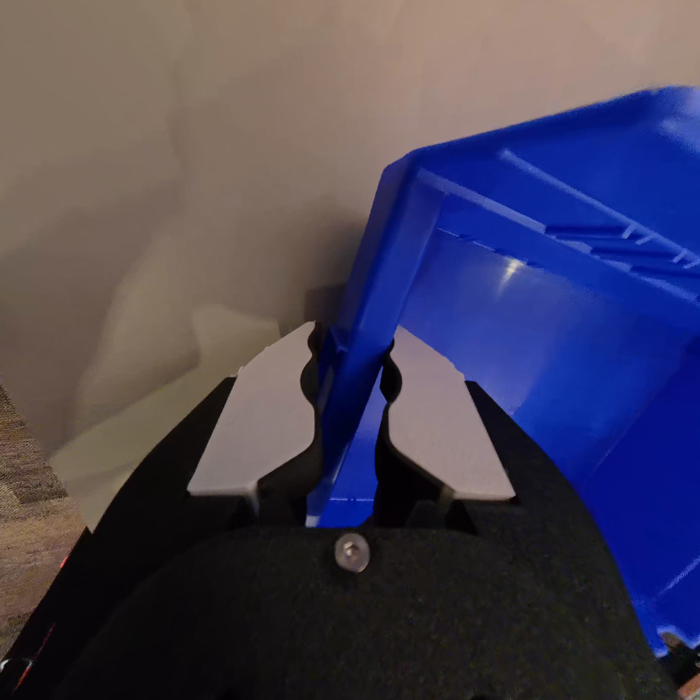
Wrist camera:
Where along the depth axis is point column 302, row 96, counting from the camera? About 10.9 cm
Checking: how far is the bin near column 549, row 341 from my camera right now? About 18.7 cm
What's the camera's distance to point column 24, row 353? About 12.4 cm
